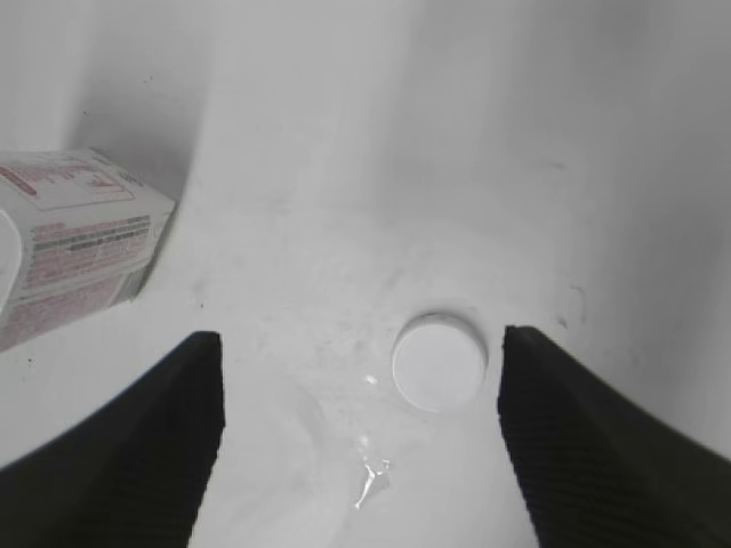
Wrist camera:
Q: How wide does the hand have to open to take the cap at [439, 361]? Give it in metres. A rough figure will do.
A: Around 0.04 m, I'd say.
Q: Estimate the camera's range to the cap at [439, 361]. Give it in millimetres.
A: 235 mm from the camera.
